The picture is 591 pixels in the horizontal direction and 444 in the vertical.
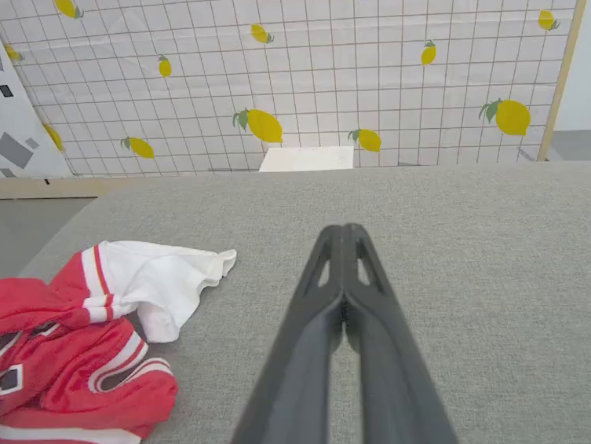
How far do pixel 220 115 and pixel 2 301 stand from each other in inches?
31.35

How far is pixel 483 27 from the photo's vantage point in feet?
2.40

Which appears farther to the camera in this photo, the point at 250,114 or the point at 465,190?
the point at 250,114

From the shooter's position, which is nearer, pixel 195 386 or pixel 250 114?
pixel 195 386

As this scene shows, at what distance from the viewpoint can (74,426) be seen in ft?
0.68

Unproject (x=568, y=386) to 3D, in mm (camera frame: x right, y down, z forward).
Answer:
(155, 94, 204)

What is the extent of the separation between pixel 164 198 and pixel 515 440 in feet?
1.28

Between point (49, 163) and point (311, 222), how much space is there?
103.3 cm

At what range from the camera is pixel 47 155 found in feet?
3.55

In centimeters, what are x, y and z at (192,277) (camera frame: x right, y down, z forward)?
(-7.7, 4.1, 29.6)

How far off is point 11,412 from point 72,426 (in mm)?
30

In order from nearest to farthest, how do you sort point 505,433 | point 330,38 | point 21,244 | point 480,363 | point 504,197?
point 505,433
point 480,363
point 504,197
point 330,38
point 21,244

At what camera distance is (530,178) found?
0.37 meters

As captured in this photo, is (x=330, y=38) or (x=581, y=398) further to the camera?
(x=330, y=38)

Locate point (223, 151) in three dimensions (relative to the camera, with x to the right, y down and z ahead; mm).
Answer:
(-187, -186, 1004)

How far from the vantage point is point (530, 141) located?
86.5 centimetres

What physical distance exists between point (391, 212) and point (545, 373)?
0.18 m

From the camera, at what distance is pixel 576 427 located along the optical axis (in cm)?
18.8

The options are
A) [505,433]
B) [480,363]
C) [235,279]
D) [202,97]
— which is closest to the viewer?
[505,433]

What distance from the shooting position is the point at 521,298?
253mm

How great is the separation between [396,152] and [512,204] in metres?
0.62

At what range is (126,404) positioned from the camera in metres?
0.21

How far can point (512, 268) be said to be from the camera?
0.902ft
